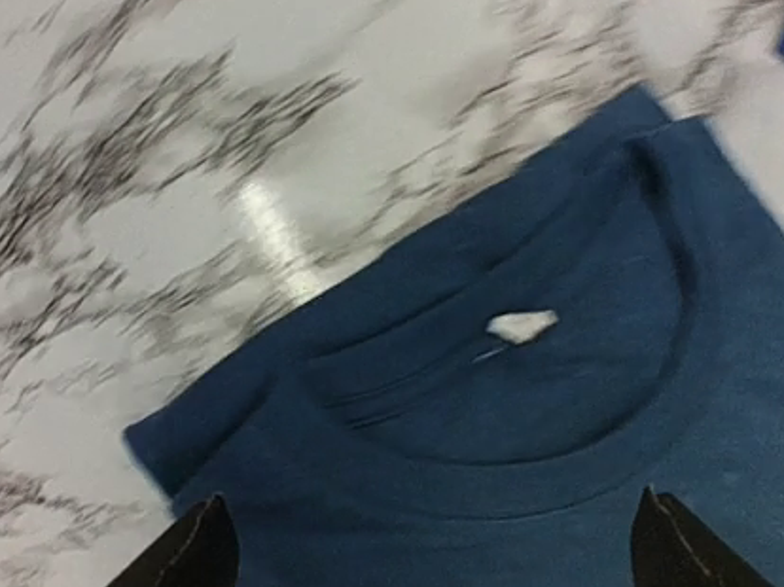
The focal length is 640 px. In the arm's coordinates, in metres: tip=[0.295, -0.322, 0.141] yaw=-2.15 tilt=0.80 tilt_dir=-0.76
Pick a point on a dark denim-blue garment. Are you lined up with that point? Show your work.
Dark denim-blue garment: pixel (430, 480)
Where the gripper would land, going straight down: (375, 483)
Offset right in the picture ~ 0.018 m
Offset up in the picture ~ 0.001 m
Picture right, in the arm's axes = (cos(yaw), sin(yaw)) = (cos(-2.15), sin(-2.15)) = (-0.547, -0.837)
Picture up, in the arm's axes = (-sin(yaw), cos(yaw)) = (0.837, -0.547)
Move = offset right * picture right + offset up * picture up = 0.018 * (-0.547, -0.837) + 0.001 * (0.837, -0.547) = (-0.009, -0.016) m
Target = tip + move = (0.295, -0.322) + (-0.009, -0.016) = (0.286, -0.338) m
Length of the move = sqrt((-0.009)**2 + (-0.016)**2) = 0.018 m
Lined up (within 0.02 m)? 0.018 < 0.02, so yes
